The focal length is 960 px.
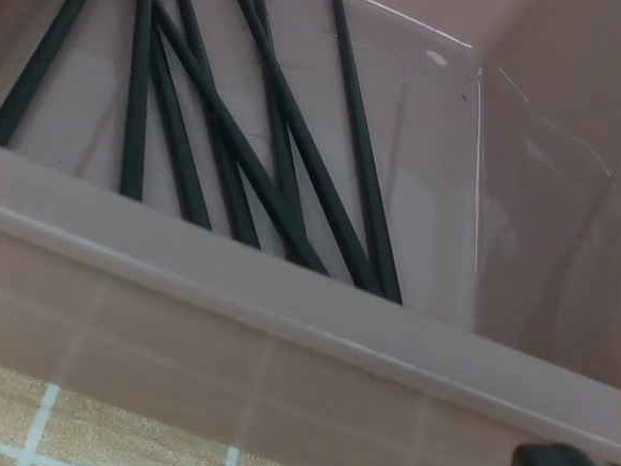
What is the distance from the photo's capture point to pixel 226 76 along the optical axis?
360mm

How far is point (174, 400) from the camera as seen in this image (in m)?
0.23

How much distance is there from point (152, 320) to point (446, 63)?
0.26m

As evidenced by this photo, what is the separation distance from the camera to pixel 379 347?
16.4 cm

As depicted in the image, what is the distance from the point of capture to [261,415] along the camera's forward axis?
0.742ft

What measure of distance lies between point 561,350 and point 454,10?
211mm

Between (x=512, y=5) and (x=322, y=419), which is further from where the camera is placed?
(x=512, y=5)

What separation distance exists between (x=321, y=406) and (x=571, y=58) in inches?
7.66

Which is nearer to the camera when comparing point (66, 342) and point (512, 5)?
point (66, 342)

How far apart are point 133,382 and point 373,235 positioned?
0.12 meters

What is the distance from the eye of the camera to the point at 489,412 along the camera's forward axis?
0.552ft

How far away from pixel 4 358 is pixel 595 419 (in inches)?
5.58

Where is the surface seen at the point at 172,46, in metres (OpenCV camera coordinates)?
(-0.051, -0.068, 0.356)

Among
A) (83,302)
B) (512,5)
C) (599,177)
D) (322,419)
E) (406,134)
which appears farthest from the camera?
(512,5)

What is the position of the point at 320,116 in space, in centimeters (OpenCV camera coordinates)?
(0.4, -4.4, 36.5)

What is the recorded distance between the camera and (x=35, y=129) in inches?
11.90

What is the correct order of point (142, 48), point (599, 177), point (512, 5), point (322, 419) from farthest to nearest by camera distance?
point (512, 5) > point (142, 48) > point (599, 177) > point (322, 419)

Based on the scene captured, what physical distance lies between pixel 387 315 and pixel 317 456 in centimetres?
8.3

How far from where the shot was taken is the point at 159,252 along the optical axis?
0.528ft

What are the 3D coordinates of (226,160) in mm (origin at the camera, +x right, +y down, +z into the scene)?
(-28, -24, 325)

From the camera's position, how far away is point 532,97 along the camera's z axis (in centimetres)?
37.0

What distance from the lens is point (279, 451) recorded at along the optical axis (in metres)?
0.24
